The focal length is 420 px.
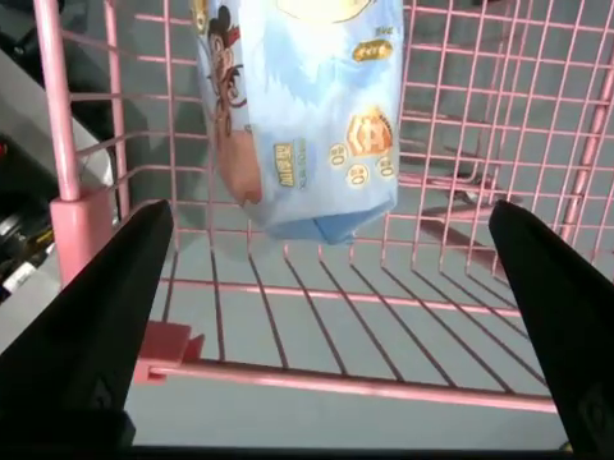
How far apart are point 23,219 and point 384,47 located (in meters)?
0.692

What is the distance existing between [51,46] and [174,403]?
0.867m

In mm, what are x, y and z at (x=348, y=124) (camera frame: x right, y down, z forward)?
(16, -42, 169)

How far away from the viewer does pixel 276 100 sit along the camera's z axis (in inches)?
6.40

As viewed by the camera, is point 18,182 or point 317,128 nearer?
point 317,128

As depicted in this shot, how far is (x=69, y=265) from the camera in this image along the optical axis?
0.157 m

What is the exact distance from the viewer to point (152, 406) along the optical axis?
0.876 metres

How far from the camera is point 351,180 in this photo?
178mm

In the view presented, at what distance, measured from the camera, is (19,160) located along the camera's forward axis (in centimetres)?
61.0

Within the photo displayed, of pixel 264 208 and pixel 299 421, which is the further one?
pixel 299 421

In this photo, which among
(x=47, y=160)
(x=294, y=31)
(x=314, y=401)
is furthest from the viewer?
(x=314, y=401)

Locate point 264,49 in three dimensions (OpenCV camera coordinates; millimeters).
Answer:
(-16, -67, 156)

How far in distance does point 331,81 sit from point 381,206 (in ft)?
0.188

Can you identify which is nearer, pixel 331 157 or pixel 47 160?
pixel 331 157

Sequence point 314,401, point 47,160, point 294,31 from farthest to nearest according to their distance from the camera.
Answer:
point 314,401, point 47,160, point 294,31

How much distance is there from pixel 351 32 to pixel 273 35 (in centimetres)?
2.9

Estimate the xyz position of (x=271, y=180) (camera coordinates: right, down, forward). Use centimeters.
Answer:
(-1.5, -2.0, 17.2)

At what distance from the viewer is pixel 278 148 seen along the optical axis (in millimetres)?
168

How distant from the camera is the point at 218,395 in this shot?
0.877 m

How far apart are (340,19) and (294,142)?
4.8 cm

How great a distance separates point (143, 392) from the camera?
871 mm

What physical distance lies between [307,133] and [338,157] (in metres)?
0.016

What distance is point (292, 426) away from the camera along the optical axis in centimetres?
91.9
